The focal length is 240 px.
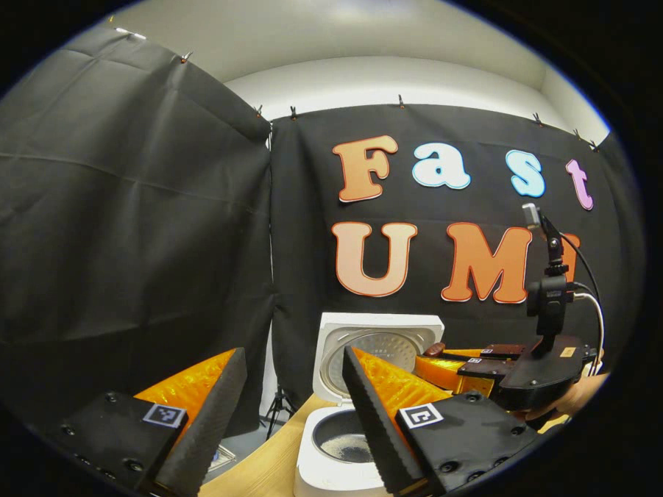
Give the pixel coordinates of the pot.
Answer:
(346, 445)

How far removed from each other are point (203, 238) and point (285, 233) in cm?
48.0

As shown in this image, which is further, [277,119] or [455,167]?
[277,119]

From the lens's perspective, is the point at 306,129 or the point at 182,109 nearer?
the point at 182,109

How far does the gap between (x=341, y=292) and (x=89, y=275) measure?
92.7 cm

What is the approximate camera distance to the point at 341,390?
1.541ft

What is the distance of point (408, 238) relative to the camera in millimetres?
917

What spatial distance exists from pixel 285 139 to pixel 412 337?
3.858 ft

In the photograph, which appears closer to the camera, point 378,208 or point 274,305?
point 378,208

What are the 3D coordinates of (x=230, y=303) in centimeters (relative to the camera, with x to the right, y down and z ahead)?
(-37.2, 23.5, 79.9)

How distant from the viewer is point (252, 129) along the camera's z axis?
3.170ft

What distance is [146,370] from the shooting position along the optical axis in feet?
1.259

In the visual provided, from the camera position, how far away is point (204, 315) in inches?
25.43

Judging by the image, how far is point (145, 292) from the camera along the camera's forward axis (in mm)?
424

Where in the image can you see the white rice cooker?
[337,477]

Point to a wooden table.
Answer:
(256, 473)

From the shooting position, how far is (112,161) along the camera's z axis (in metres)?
0.311

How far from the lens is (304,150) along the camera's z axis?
1.100m

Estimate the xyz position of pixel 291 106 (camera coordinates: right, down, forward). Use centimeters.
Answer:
(-19.2, -96.1, 114.5)

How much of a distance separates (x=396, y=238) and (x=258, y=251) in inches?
23.22
